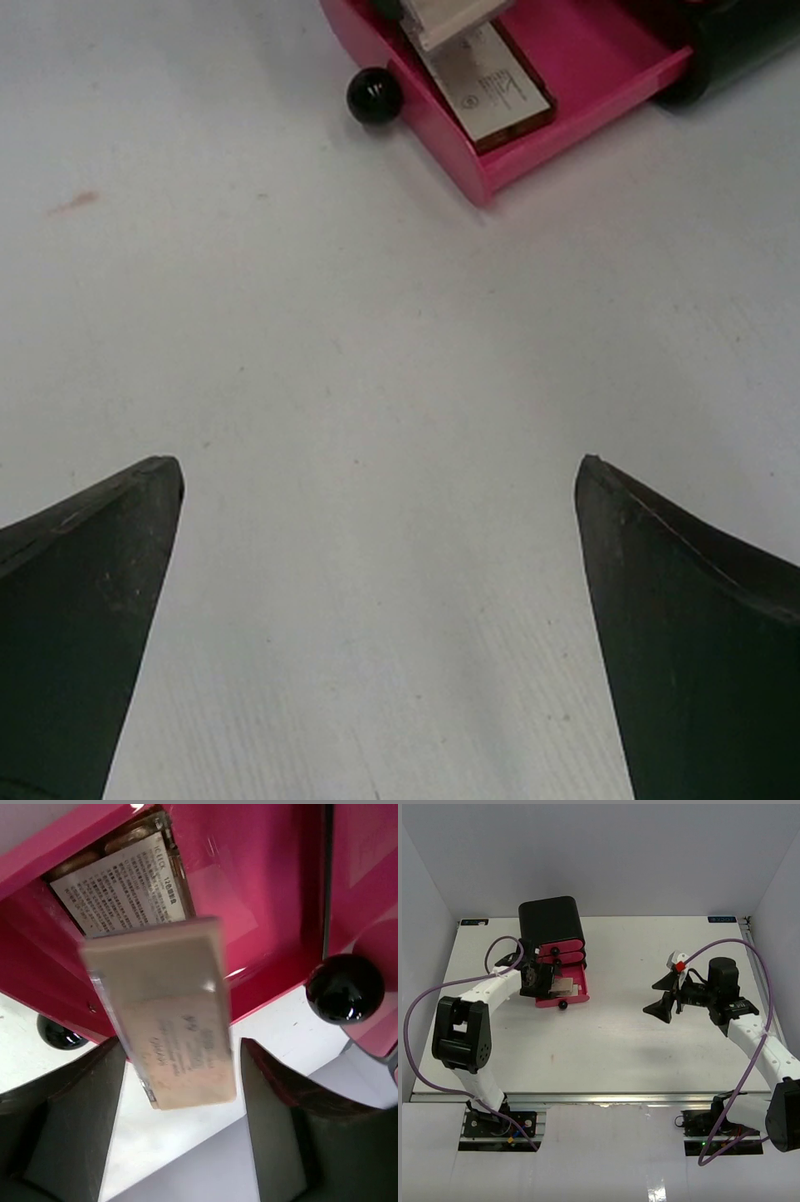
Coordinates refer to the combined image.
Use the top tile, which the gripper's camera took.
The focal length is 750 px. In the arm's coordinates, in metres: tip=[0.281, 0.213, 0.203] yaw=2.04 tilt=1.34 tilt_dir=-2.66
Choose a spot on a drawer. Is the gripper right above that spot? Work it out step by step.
Drawer: at (599, 71)
Spot straight below the gripper: (412, 624)
Error right in the picture: about 0.102 m
Error up in the picture: about 0.290 m
Picture right, in the arm's axes = (cos(yaw), sin(yaw)) = (cos(2.04), sin(2.04)) = (-0.452, 0.892)
Picture up, in the arm's axes = (-sin(yaw), cos(yaw)) = (-0.892, -0.452)
Move = error right * picture right + error up * picture up = 0.102 * (-0.452, 0.892) + 0.290 * (-0.892, -0.452) = (-0.305, -0.040) m
Goal = tip + move = (0.281, 0.213) + (-0.305, -0.040) = (-0.024, 0.173) m
Distance to move = sqrt((-0.305)^2 + (-0.040)^2) = 0.308 m
Lined up (within 0.02 m)? 0.308 >= 0.02, so no
